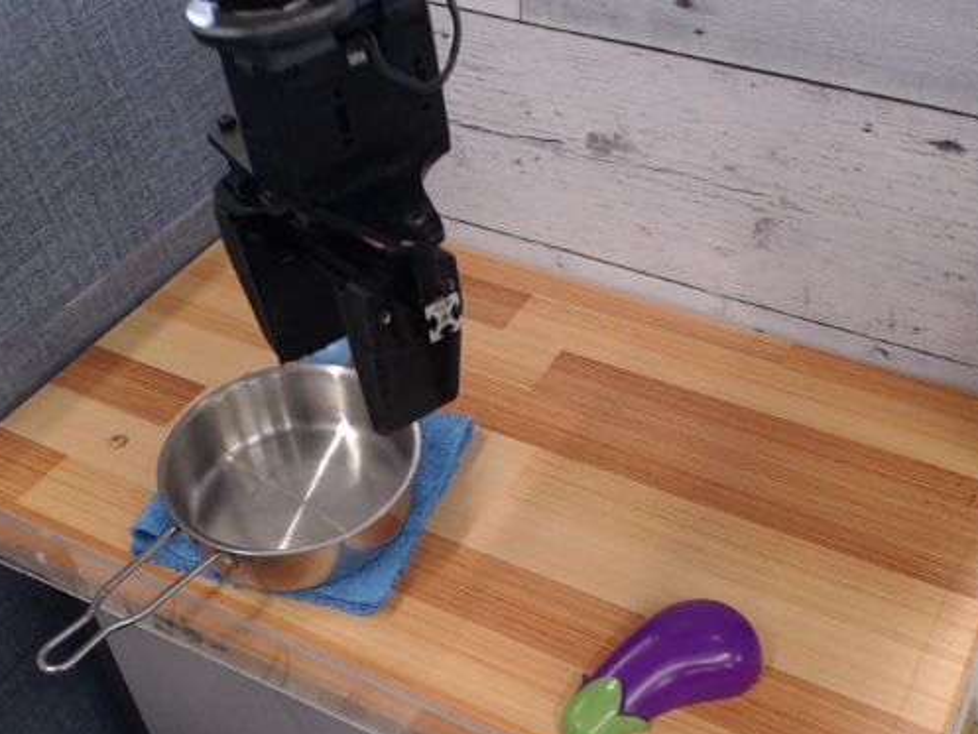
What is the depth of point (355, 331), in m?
0.30
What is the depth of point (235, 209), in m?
0.34
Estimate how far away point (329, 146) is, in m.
0.29
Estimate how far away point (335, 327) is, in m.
0.37
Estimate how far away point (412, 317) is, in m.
0.29
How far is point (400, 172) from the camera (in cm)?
30.6
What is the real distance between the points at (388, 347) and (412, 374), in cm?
2.2
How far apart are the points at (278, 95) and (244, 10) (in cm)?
2.0
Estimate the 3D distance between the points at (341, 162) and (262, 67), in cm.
3.0
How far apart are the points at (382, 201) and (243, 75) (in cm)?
4.4
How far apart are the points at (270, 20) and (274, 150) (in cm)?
3.5
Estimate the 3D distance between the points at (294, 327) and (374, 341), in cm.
7.2
